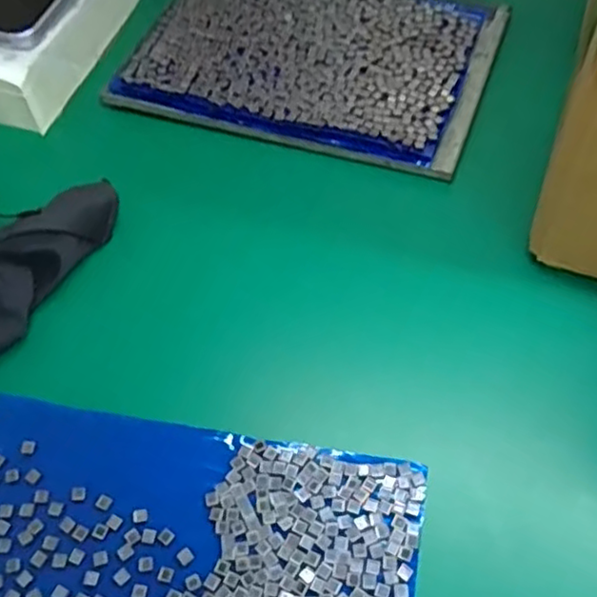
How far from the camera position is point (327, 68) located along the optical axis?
0.466m

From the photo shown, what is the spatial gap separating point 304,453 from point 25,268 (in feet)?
0.641

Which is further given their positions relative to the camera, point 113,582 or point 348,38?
point 348,38

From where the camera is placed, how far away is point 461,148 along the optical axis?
42.7 cm

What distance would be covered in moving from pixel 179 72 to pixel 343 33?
120 millimetres

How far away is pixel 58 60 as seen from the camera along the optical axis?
465 mm

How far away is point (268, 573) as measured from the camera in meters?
0.280

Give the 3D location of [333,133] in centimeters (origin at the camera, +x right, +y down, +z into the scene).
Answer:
(2.3, -10.4, 43.0)

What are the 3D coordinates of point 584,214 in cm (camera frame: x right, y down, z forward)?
(14.3, -4.1, 32.9)

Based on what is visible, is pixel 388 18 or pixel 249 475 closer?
pixel 249 475

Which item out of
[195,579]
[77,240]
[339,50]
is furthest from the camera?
[339,50]

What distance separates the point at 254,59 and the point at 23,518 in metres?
0.338

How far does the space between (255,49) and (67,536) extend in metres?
0.351

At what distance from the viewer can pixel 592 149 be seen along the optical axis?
302 mm

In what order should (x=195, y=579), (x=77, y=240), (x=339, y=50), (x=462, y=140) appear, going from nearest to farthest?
(x=195, y=579)
(x=77, y=240)
(x=462, y=140)
(x=339, y=50)

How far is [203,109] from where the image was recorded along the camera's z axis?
1.495ft

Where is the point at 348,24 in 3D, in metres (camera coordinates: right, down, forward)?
(0.037, -0.195, 0.492)

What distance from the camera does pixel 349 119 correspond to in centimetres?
43.5

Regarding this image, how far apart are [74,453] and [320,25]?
13.70 inches

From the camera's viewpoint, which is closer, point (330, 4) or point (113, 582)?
point (113, 582)

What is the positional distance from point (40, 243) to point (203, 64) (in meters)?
0.183

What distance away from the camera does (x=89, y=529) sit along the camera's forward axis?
299 mm

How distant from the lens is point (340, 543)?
0.286 meters
